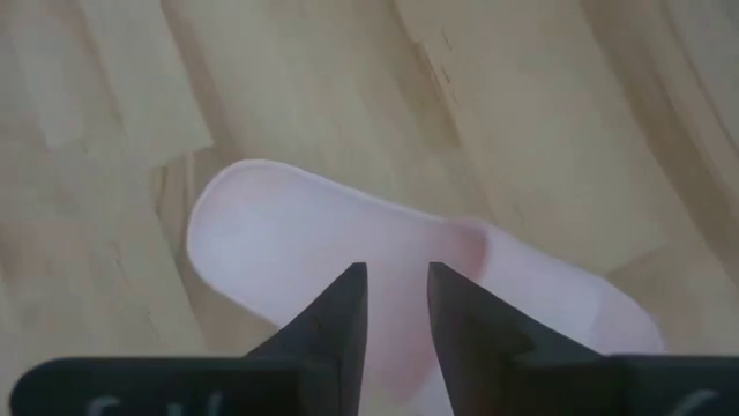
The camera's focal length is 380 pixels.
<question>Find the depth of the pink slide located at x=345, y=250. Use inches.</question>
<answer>It's 8.7 inches away.</answer>
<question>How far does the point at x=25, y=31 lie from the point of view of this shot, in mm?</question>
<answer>Depth: 234 millimeters.</answer>
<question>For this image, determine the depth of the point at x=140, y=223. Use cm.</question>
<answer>I'd estimate 22.2 centimeters.</answer>
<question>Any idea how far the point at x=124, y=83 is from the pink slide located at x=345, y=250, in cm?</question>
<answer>Somewhere around 17.2 centimeters.</answer>
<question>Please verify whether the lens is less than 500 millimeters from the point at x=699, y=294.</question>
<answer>Yes.</answer>
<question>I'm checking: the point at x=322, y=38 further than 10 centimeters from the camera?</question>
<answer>Yes.</answer>
